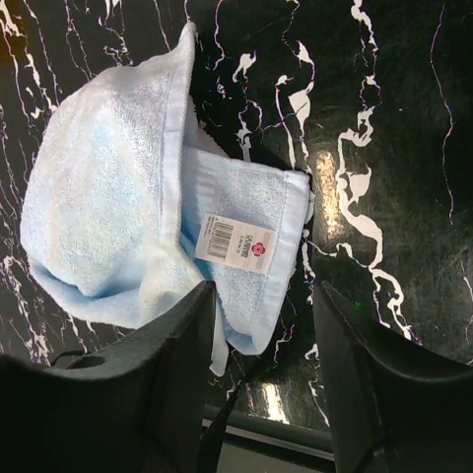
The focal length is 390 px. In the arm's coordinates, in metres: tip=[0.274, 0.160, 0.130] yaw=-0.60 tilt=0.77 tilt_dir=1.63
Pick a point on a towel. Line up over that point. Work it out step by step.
Towel: at (129, 115)
Where the gripper would land: (359, 224)
Offset right in the image ≈ -0.127 m
Offset up in the image ≈ 0.068 m
Image right, in the arm's axes = (cos(yaw), sin(yaw)) = (cos(-0.60), sin(-0.60)) = (0.825, -0.565)
Image up, in the arm's axes = (-sin(yaw), cos(yaw)) = (0.565, 0.825)
Move = offset right × image right + offset up × image up = -0.127 × (0.825, -0.565) + 0.068 × (0.565, 0.825) = (-0.066, 0.128) m
Target = tip + move = (0.274, 0.160) + (-0.066, 0.128) = (0.208, 0.288) m
Length of the move = √((-0.066)² + 0.128²) = 0.144 m
Lined up to begin with (within 0.02 m)? 0.144 ≥ 0.02, so no
